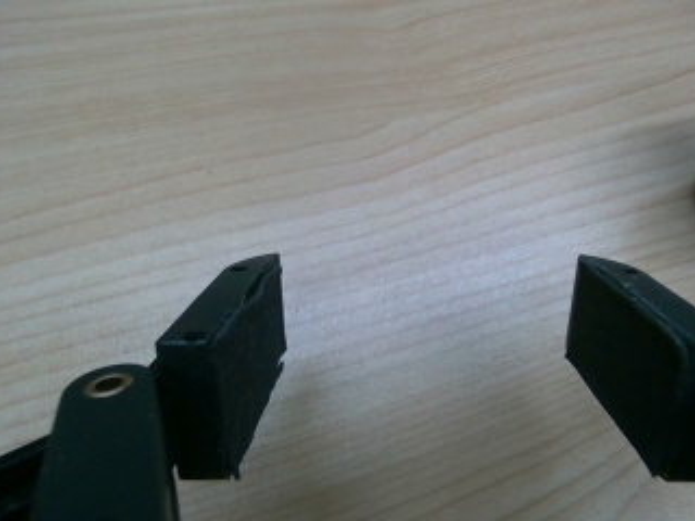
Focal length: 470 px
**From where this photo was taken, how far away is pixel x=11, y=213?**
Seen from the camera, pixel x=11, y=213 lies at a depth of 0.147 m.

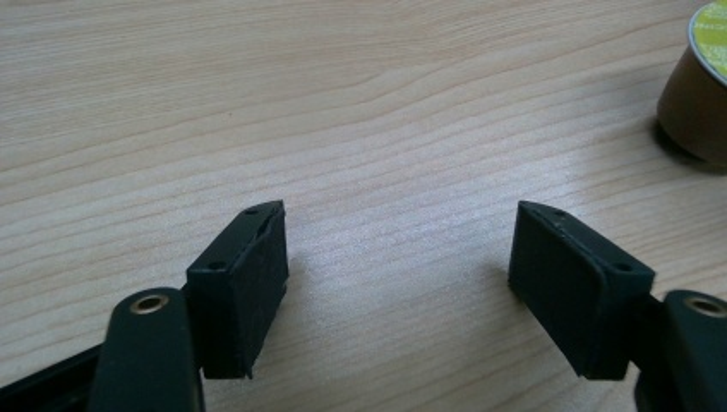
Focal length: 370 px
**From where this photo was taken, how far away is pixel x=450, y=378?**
Seen from the camera, pixel x=450, y=378 lies at a depth of 0.094 m.

